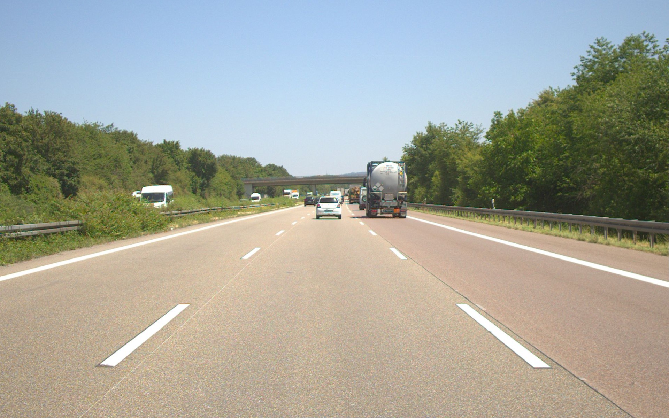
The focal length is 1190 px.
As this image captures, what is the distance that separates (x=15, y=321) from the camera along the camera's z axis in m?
14.3

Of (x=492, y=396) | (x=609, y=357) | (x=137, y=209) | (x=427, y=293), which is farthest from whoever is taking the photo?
(x=137, y=209)

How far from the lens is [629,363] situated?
10.8 metres

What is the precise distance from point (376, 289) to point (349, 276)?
2.88 m

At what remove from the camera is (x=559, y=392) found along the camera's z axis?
9.22 meters

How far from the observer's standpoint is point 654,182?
55.0 m

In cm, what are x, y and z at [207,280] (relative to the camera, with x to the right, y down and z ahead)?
(-217, 130, 2073)

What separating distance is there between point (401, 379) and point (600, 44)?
7218 centimetres

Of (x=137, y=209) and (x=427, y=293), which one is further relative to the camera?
(x=137, y=209)

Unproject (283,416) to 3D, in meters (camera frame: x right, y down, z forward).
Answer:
(-0.33, 1.44, 8.17)

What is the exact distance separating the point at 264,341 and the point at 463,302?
16.8ft

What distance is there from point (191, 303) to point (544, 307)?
484cm

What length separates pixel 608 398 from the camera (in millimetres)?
8980

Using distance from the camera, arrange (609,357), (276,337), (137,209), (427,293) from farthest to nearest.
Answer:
1. (137,209)
2. (427,293)
3. (276,337)
4. (609,357)

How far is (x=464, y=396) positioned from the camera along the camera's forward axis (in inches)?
360

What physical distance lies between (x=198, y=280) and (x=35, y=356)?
9.56 meters

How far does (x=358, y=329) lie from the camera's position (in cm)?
1346

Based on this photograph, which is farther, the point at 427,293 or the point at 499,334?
the point at 427,293

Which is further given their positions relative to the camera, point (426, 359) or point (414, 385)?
point (426, 359)

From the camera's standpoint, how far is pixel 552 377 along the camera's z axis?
33.2 ft

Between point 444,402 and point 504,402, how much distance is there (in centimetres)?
45

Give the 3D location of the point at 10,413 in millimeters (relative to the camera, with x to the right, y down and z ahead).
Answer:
(-2233, 1441, 8275)

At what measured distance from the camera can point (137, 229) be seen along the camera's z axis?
139 ft
